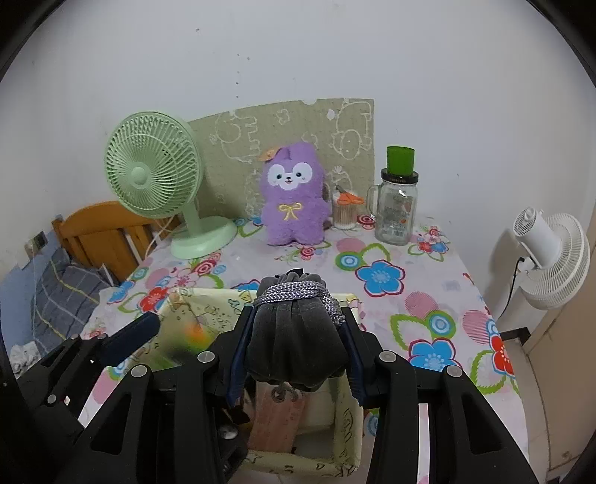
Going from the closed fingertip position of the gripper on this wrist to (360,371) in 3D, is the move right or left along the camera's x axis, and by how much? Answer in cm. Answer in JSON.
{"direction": "right", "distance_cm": 2.2}

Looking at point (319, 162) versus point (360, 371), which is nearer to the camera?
point (360, 371)

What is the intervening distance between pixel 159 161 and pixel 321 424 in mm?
416

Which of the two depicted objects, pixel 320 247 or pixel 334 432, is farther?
pixel 320 247

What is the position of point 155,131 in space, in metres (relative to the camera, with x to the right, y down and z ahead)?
(-0.227, -0.199, 0.279)

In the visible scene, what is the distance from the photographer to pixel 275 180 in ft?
1.427

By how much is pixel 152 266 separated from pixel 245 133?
0.373 meters

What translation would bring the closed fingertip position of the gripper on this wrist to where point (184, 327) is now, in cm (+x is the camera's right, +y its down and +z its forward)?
(-12.6, 4.4, 9.7)

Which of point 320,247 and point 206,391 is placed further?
point 320,247

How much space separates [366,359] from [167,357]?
0.679 ft

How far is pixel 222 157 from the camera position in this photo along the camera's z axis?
0.508 m

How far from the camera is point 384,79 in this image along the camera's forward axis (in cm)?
35.4

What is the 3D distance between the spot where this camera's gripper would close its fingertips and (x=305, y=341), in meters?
0.039

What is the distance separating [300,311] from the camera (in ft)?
0.324

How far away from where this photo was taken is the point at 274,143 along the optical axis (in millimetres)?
478

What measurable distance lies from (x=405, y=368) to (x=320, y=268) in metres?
0.322

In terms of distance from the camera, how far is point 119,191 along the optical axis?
1.123 feet

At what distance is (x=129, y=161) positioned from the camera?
294 millimetres

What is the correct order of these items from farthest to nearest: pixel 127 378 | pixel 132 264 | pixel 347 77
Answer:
pixel 132 264 → pixel 347 77 → pixel 127 378

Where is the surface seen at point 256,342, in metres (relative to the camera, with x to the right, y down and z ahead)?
(-0.016, 0.035, 0.087)

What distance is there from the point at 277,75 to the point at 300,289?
19.33 inches

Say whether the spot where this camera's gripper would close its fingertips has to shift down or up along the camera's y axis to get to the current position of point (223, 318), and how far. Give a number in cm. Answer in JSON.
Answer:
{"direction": "down", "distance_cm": 3.2}

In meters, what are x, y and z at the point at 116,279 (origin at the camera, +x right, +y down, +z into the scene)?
(-0.807, 0.108, 0.794)

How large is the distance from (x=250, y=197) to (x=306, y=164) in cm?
19.0

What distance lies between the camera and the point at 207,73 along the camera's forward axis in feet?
1.246

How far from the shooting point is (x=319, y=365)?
0.084m

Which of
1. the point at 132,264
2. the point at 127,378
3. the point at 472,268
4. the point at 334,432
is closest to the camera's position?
the point at 127,378
